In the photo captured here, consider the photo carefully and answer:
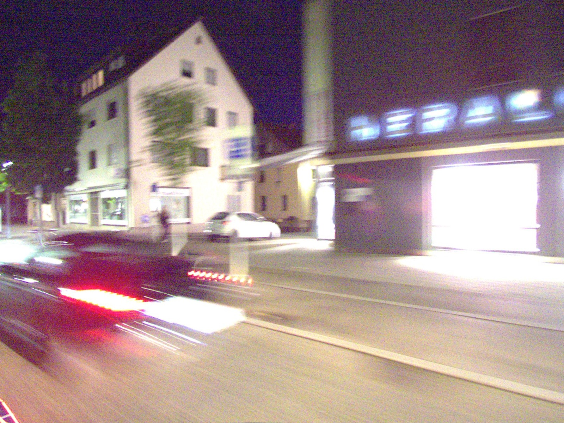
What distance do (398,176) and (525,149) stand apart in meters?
3.02

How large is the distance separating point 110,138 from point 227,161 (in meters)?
18.8

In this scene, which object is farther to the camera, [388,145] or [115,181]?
[115,181]

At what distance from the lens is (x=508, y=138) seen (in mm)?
8706

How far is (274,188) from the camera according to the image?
3499cm

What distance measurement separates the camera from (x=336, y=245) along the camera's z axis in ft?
45.4

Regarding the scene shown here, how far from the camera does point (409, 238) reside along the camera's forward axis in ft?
34.9

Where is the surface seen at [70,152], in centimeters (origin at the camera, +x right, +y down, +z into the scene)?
(-1070, -288, 1706)

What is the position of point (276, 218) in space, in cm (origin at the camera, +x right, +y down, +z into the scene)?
(-60, 64, 3489)

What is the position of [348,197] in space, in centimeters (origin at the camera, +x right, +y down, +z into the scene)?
(210, -45, 1140)

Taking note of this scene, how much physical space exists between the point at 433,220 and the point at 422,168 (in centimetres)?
151

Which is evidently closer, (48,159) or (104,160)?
(48,159)

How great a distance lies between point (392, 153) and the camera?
1015 cm

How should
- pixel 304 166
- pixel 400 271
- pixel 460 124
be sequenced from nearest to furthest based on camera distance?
1. pixel 400 271
2. pixel 460 124
3. pixel 304 166

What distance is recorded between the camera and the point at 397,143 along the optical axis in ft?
33.2

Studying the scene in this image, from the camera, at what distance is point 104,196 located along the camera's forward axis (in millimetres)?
23268

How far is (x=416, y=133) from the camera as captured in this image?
1045 centimetres

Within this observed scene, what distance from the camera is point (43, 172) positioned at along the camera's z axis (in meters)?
17.1

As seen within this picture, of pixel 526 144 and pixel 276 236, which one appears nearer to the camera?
pixel 526 144

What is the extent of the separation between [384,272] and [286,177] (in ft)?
86.9

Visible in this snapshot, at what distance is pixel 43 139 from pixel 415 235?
17036 millimetres

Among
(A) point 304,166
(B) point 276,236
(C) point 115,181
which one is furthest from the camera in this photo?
(C) point 115,181

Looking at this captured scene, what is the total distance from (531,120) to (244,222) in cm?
1079
